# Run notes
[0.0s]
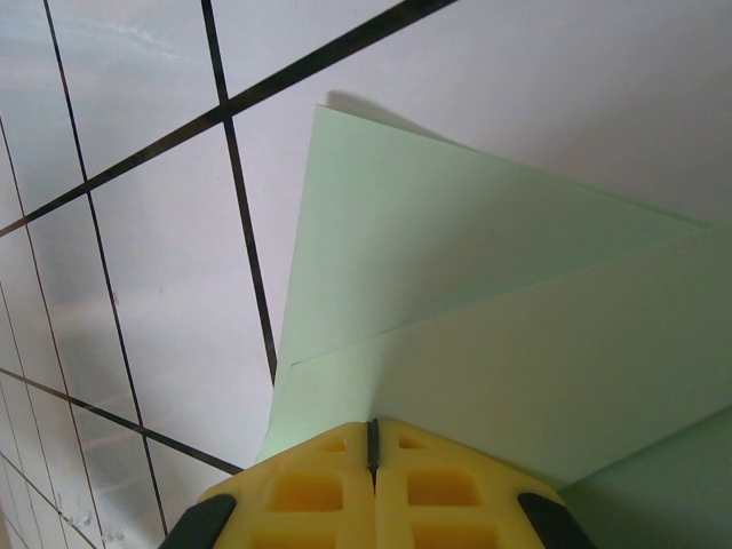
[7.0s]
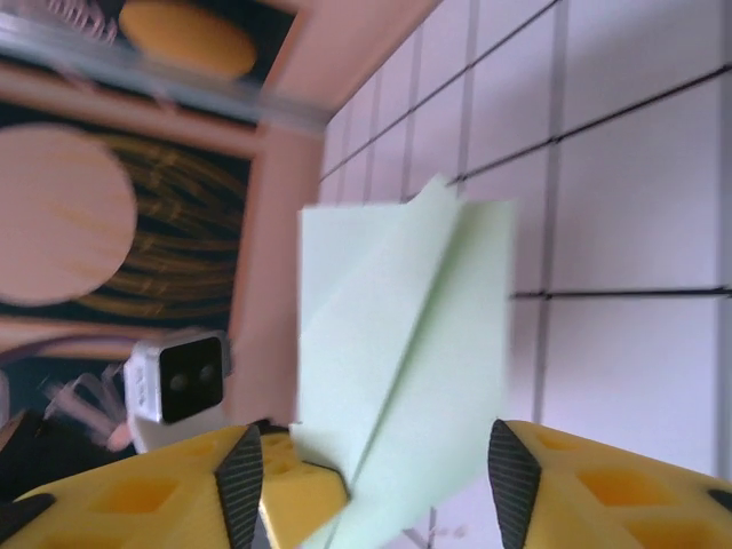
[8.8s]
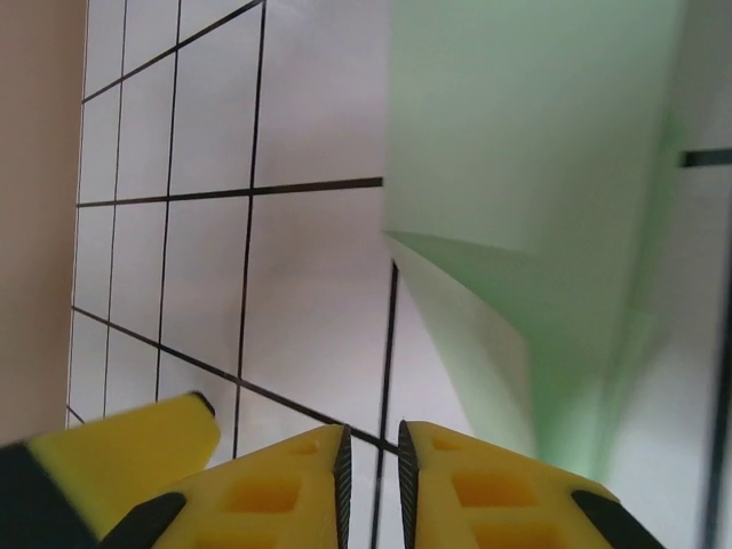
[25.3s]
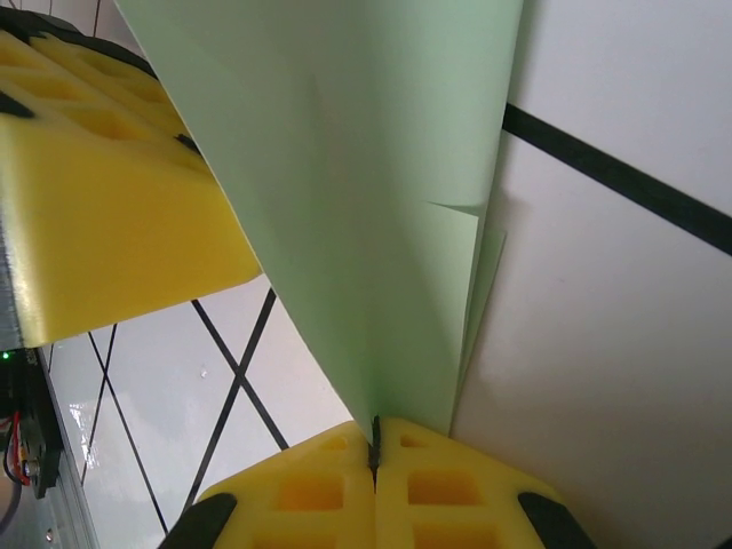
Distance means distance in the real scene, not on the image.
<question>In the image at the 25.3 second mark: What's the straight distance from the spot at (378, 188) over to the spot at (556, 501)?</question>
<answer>2.2 inches</answer>
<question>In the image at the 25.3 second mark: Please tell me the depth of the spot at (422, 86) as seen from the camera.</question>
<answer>2.9 inches</answer>
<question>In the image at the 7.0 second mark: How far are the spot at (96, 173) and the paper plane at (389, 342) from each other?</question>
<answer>26.7 inches</answer>
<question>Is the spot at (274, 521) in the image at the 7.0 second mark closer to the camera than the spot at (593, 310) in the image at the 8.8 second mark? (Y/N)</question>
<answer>N</answer>
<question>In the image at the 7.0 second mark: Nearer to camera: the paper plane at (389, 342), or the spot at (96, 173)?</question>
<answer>the paper plane at (389, 342)</answer>
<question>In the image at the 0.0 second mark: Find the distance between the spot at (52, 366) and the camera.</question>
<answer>10.2 inches</answer>
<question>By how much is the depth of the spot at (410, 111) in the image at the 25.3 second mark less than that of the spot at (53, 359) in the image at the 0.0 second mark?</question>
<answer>7.1 inches</answer>
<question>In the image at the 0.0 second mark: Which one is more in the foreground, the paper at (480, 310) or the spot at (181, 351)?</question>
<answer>the paper at (480, 310)</answer>
